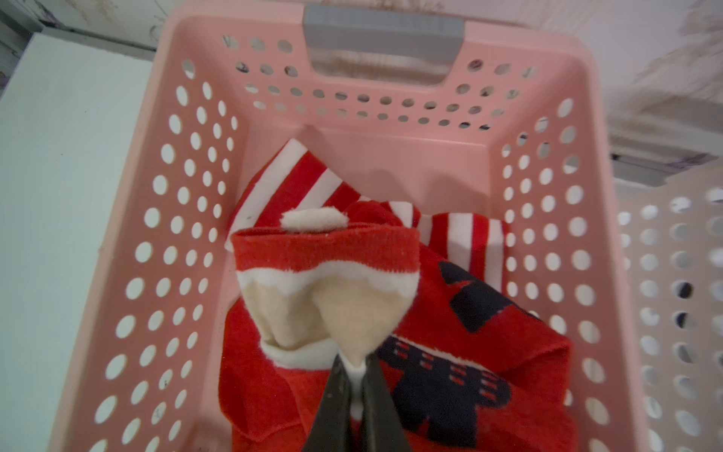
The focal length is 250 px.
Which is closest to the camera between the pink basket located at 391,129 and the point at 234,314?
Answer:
the point at 234,314
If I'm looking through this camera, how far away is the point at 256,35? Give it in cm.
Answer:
around 13.3 centimeters
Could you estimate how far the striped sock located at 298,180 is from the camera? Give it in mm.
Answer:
around 173 millimeters
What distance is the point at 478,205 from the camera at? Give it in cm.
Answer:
around 19.1 centimeters
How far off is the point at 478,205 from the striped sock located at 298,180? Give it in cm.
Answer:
around 13.3 centimeters
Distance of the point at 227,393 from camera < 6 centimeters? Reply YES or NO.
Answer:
NO
